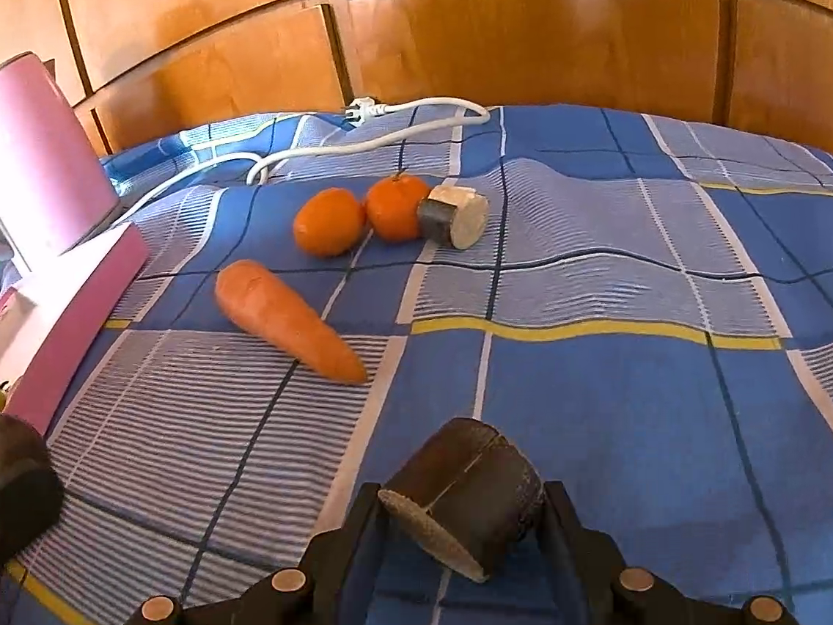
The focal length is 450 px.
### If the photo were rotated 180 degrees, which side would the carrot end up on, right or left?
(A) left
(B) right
(B) right

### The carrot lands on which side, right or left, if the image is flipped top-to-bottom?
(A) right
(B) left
(B) left

